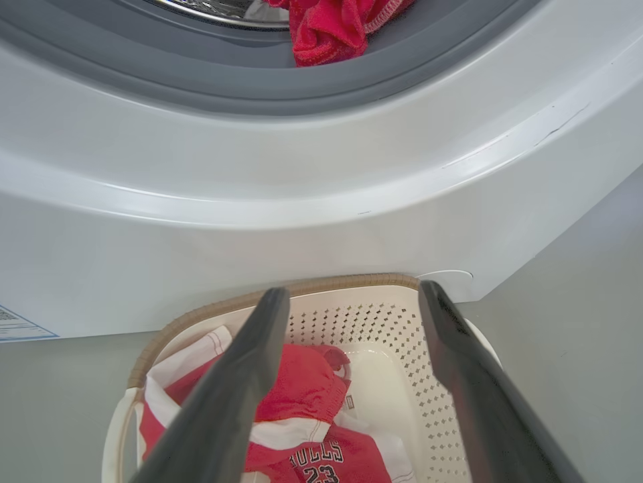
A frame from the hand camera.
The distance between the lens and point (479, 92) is 17.8 cm.
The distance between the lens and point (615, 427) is 37.7 cm.
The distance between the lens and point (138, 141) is 18.9 cm.
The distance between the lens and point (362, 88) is 17.0 cm.
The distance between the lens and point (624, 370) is 42.0 cm.
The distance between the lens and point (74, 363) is 38.3 cm.
